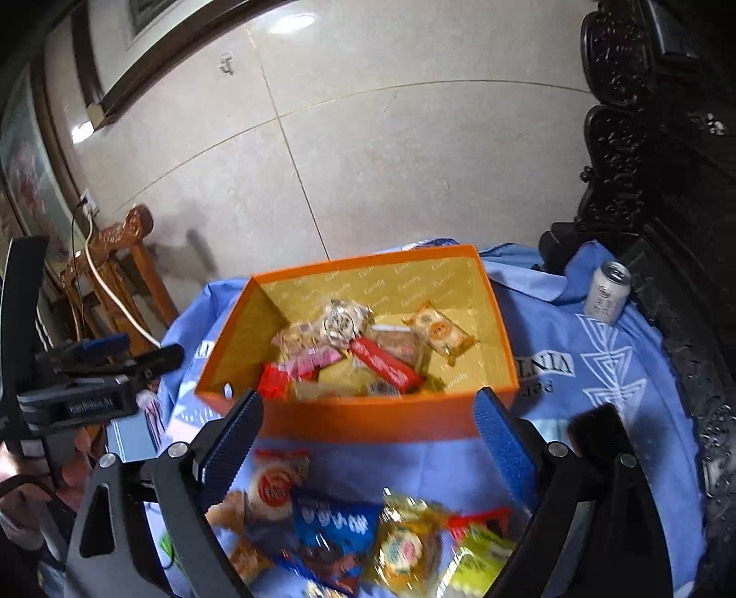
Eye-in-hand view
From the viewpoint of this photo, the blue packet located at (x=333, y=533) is 7.8 inches away.
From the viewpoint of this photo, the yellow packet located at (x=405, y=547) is 7.4 inches away.
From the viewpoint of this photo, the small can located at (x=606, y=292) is 11.5 inches away.
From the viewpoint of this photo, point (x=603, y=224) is 11.8 inches away.
